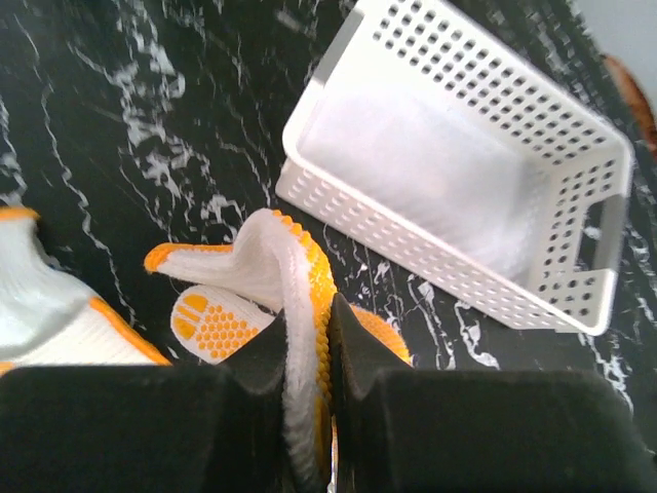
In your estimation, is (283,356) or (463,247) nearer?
(283,356)

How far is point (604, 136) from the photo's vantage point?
38.8 centimetres

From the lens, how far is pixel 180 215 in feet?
1.024

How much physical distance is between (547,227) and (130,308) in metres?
0.402

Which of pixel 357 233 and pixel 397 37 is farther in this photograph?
pixel 397 37

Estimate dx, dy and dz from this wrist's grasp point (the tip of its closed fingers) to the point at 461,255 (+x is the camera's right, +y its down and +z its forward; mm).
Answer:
(102, -15, 139)

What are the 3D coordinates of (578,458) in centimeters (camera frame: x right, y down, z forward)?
(1.9, 1.6, 3.0)

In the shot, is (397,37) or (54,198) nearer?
(54,198)

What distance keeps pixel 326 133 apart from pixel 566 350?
12.89 inches

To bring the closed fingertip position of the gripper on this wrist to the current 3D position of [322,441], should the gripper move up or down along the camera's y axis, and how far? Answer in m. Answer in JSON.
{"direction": "down", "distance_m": 0.022}

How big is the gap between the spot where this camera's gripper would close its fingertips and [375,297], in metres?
0.209

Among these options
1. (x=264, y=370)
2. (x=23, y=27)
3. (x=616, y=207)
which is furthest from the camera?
(x=616, y=207)

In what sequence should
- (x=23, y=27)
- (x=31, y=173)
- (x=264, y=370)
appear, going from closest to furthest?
(x=264, y=370) < (x=31, y=173) < (x=23, y=27)

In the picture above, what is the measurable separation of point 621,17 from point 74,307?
0.777m

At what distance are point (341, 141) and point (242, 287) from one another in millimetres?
244

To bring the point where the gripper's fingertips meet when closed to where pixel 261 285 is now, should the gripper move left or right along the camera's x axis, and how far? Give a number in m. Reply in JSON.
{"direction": "left", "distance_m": 0.022}

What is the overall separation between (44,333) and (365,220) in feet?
0.749

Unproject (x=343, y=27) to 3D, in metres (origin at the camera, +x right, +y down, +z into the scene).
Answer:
(0.017, -0.168, 0.301)

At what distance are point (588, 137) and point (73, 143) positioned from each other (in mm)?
463

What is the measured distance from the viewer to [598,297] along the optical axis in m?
0.329

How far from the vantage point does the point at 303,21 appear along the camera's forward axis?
1.296 ft

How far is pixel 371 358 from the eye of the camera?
84mm

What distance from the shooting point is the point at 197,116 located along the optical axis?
33.6cm

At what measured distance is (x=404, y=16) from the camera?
377mm

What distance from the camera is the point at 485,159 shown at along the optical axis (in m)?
0.427

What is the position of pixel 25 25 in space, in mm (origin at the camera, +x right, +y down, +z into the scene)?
(-227, -173, 306)

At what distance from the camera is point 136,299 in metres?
0.288
